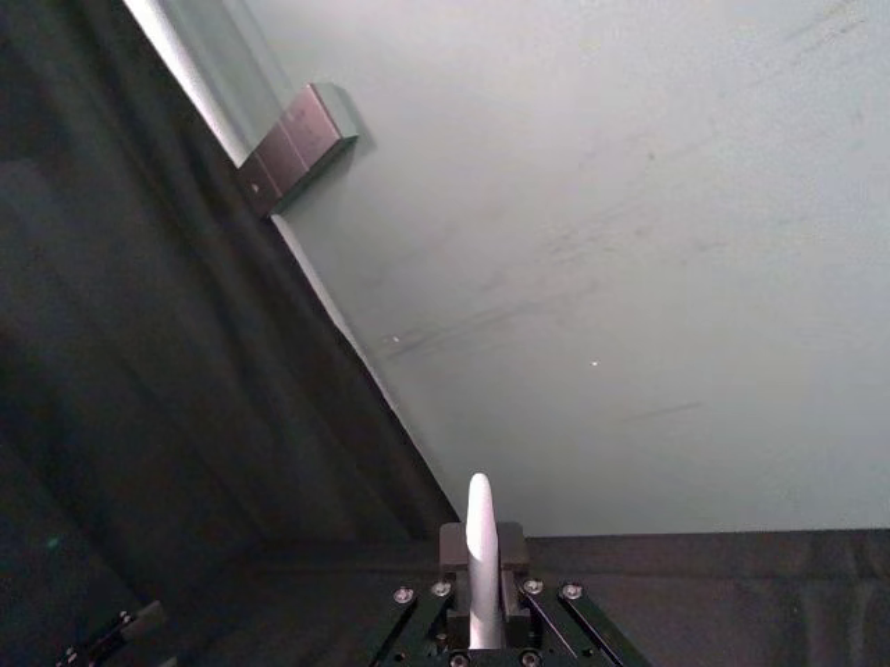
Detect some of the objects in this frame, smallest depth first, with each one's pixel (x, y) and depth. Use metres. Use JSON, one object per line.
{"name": "brown box", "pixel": [316, 127], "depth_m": 0.792}
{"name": "black curtain", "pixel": [178, 389], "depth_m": 0.905}

